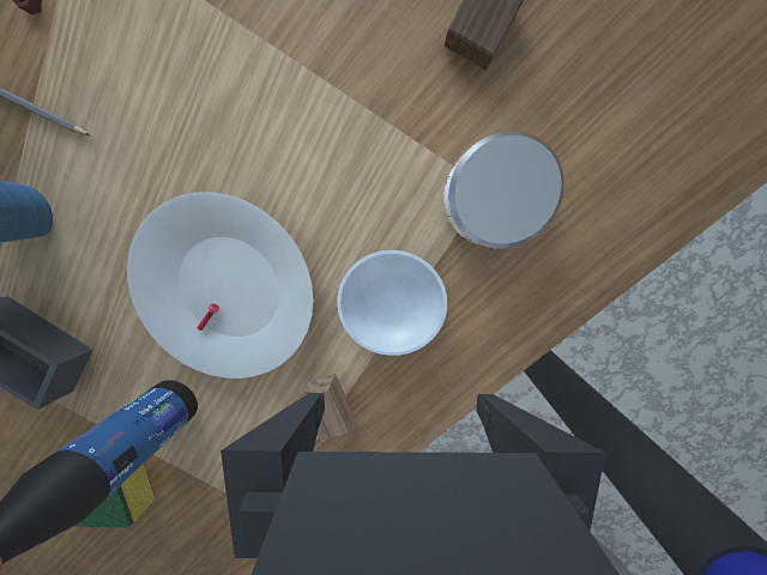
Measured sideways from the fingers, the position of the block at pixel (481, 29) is 6.1 cm right.
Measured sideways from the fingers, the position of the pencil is 31.1 cm left.
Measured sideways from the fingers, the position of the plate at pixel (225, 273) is 16.3 cm left.
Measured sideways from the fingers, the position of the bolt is 18.3 cm left.
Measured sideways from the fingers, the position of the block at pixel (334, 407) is 5.6 cm left.
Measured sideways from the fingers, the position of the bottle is 23.4 cm left.
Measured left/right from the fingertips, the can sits 8.2 cm right.
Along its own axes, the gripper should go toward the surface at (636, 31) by 18.2 cm right and 23.3 cm up.
